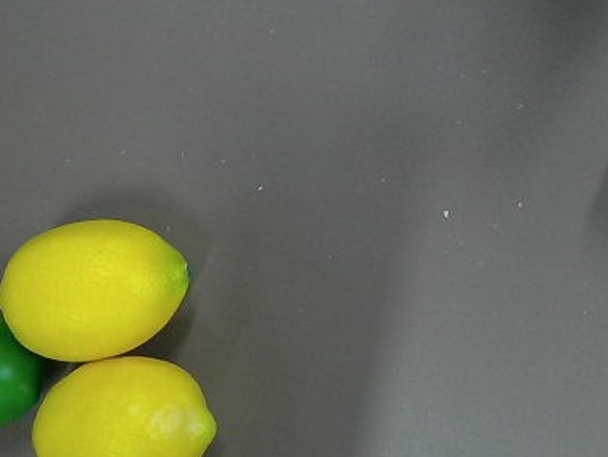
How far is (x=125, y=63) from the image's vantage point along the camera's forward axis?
0.40 meters

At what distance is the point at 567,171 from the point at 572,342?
0.276ft

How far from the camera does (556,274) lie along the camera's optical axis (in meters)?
0.36

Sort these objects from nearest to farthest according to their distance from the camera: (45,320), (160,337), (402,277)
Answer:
1. (45,320)
2. (402,277)
3. (160,337)

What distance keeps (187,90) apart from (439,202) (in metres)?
0.14

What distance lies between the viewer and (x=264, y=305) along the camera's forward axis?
38.6cm

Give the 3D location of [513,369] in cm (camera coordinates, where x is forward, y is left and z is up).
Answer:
(36.0, -10.3, -7.0)

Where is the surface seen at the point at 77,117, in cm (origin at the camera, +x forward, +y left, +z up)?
(40.7, 12.1, 6.0)

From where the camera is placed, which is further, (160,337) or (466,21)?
(160,337)

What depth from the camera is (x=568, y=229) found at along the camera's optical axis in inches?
13.99

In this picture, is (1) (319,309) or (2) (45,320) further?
(1) (319,309)

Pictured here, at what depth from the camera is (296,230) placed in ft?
1.25

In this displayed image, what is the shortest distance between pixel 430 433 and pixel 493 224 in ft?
0.36

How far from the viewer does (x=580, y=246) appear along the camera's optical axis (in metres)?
0.35

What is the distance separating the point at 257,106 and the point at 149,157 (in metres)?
0.06

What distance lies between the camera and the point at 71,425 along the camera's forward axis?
0.34 metres

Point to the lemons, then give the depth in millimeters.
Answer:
(94, 291), 345 millimeters

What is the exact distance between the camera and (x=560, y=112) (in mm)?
356
